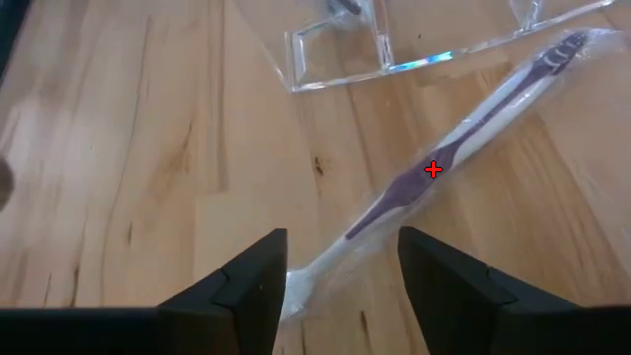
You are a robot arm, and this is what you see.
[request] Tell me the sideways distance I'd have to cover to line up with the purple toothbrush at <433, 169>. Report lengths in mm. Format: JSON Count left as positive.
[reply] {"left_mm": -42}
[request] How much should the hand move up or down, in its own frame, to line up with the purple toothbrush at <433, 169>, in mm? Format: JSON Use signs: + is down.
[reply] {"down_mm": -11}
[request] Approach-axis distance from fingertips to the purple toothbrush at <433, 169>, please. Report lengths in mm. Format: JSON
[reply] {"answer_mm": 40}
